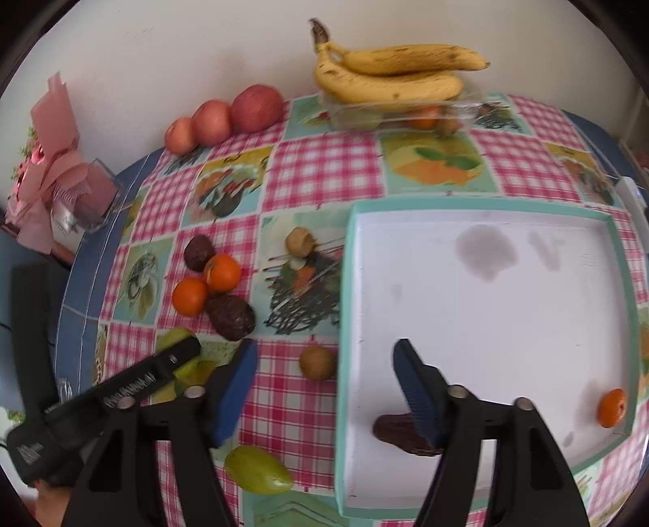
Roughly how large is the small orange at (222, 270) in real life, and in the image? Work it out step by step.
Real span ~ 3.3 cm
Edges: (222, 253), (222, 292)
Span in the image = 292 - 253 = 39 px
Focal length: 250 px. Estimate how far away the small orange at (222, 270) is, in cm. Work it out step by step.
Distance from the camera = focal length * real span / span in the image = 250 * 3.3 / 39 = 21.2 cm
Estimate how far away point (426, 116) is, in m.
0.201
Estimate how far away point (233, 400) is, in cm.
7.9
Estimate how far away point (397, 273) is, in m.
0.186
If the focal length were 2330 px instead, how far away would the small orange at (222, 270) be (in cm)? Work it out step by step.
Distance from the camera = focal length * real span / span in the image = 2330 * 3.3 / 39 = 197.2 cm
